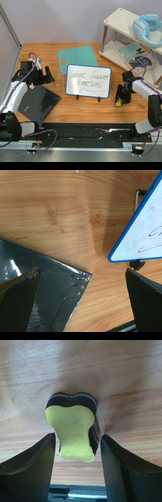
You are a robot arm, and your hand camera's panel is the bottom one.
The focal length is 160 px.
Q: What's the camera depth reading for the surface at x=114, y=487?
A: The surface at x=114, y=487 sits about 3.5 inches away.
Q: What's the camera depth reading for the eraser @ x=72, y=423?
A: The eraser @ x=72, y=423 sits about 4.7 inches away.
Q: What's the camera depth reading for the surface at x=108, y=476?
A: The surface at x=108, y=476 sits about 4.2 inches away.
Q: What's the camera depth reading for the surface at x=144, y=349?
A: The surface at x=144, y=349 sits about 3.7 inches away.
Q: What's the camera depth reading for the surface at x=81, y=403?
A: The surface at x=81, y=403 sits about 4.5 inches away.
